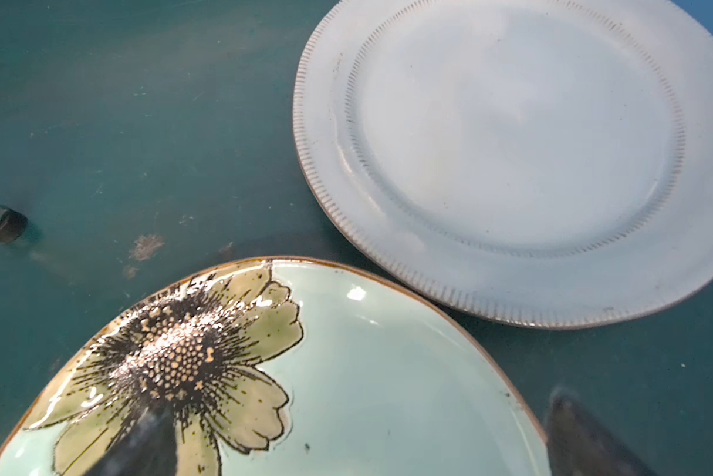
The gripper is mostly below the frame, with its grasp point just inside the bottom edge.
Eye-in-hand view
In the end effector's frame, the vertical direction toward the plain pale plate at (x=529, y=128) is up.
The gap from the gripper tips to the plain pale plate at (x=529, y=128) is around 6.8 inches.
